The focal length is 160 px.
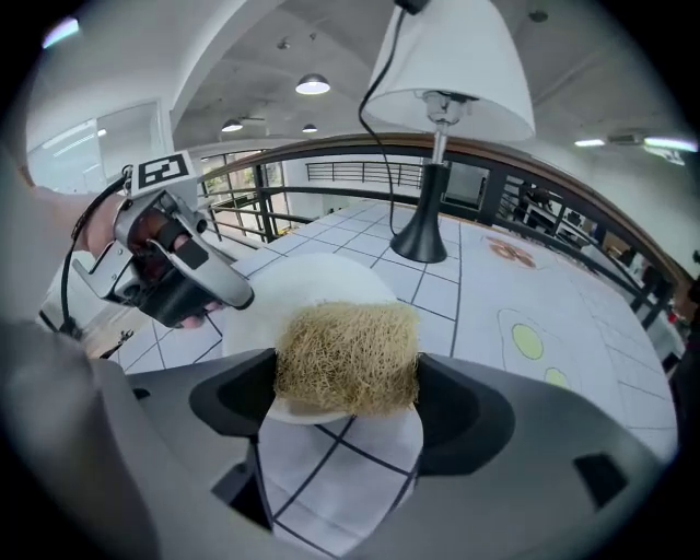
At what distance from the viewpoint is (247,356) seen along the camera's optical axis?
66 millimetres

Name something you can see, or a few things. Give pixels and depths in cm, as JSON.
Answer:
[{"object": "scrubber", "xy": [348, 358], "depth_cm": 7.1}, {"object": "plate", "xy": [312, 288], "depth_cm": 15.9}]

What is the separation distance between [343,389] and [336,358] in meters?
0.01

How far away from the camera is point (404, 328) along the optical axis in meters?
0.08

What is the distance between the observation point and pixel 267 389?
0.217ft

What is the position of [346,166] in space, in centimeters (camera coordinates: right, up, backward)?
(-9.1, 418.3, -571.7)

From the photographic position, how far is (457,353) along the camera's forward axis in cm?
12.1

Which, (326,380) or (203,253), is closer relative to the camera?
(326,380)

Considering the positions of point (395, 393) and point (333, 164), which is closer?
point (395, 393)

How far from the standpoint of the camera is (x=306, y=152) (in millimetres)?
673

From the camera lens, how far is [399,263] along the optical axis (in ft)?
0.76

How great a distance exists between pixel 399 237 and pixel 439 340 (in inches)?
6.81

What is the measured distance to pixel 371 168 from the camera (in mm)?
5326

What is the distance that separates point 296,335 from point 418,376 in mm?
63

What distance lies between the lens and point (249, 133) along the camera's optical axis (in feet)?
11.97

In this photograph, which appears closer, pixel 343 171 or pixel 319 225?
pixel 319 225

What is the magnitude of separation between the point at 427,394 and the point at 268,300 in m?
0.14

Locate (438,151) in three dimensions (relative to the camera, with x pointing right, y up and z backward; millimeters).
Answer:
(118, 163, -172)
